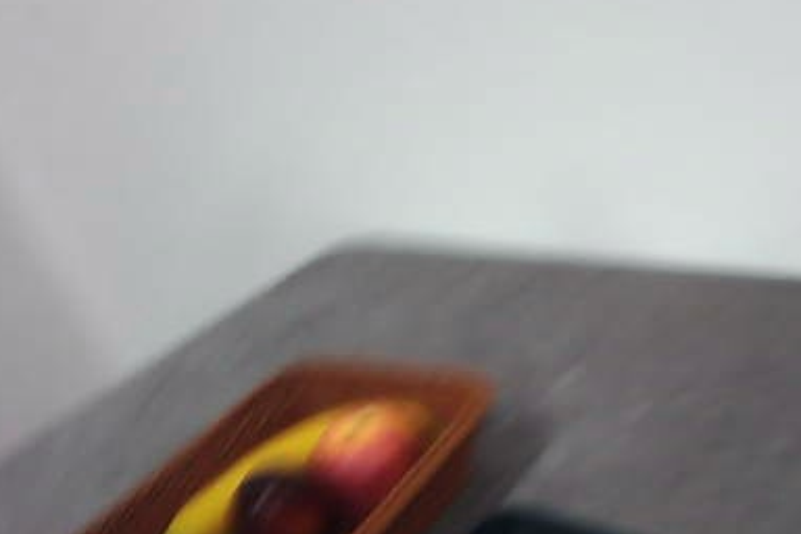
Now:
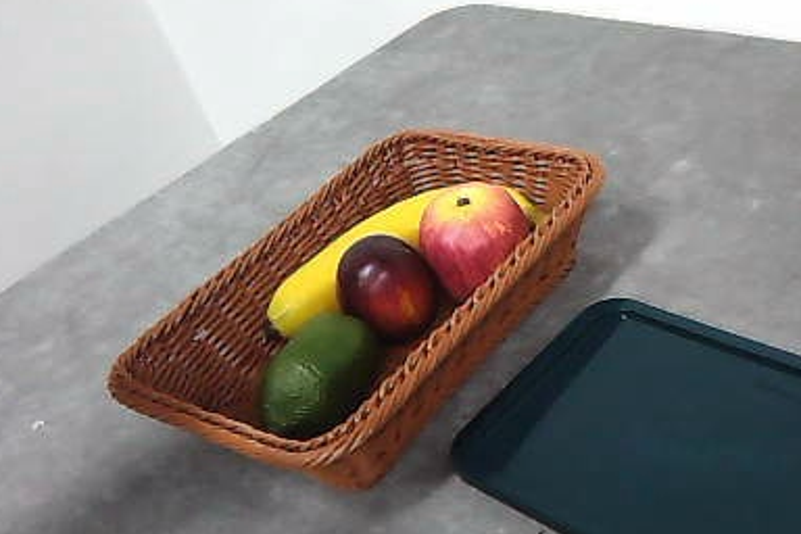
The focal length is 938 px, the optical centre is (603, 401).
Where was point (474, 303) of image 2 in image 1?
[370, 525]
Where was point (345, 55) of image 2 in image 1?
[241, 285]
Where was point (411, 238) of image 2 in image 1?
[306, 466]
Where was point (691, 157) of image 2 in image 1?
[575, 372]
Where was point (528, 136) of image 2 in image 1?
[418, 362]
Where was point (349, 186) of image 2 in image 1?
[241, 420]
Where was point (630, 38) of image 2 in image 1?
[515, 264]
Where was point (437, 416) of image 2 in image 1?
out of view
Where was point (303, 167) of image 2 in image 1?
[198, 397]
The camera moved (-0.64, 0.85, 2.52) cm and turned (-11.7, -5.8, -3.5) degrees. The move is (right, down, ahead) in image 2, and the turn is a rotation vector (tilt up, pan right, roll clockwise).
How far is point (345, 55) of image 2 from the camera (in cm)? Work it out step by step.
Match in image 1: (241, 285)
Lens distortion: small
Without the rotation = (241, 285) rotated by (11.7, 5.8, 3.5) degrees = (345, 70)
Parallax in y = 70 - 55 = 15 px
Pixels from centre = 70 - 401 = -331 px
Depth = (focal length * move down - pixels from centre * move ahead) / parallax = (938 * 0.85 - (-331) * 2.52) / 15 = (797.3 - (-834.12)) / 15 = 1631.42 / 15 = 108.8 cm
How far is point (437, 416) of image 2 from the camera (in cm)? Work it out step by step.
Match in image 1: out of view, so can't triangulate
Estimated depth ≈ 55.7 cm
